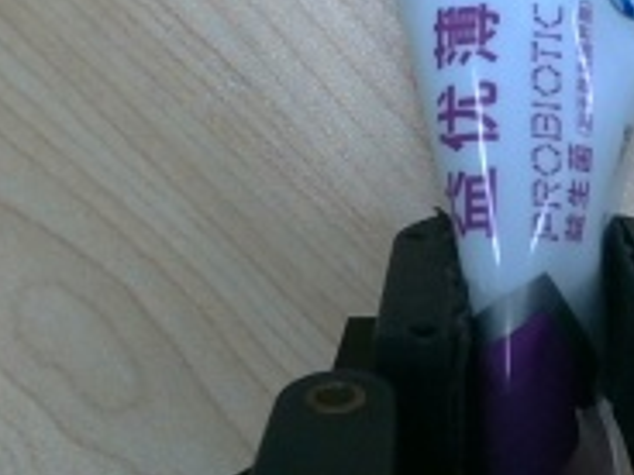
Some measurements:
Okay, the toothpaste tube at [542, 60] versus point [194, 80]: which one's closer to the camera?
The toothpaste tube at [542, 60]
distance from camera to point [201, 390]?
11.9 cm
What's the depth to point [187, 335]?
12.0 cm
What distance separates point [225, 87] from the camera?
12.1 cm
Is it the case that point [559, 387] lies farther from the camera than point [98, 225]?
No
